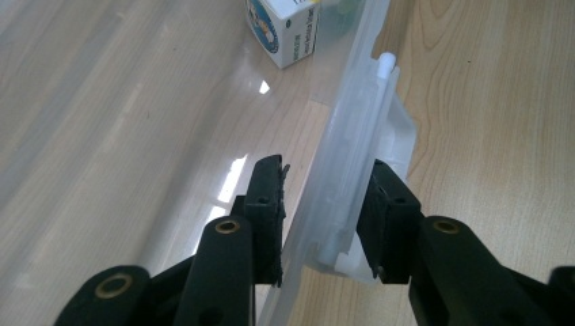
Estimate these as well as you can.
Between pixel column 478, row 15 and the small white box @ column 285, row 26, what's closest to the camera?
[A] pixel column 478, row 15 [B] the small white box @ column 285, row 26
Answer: B
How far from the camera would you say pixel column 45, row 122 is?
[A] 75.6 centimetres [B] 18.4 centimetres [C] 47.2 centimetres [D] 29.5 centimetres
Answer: B
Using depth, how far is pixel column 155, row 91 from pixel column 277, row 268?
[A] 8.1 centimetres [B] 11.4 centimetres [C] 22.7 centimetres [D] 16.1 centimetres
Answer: D
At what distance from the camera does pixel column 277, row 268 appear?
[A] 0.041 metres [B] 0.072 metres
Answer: B
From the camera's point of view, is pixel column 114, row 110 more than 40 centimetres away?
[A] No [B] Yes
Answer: A
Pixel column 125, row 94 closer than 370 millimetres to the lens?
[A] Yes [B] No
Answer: A
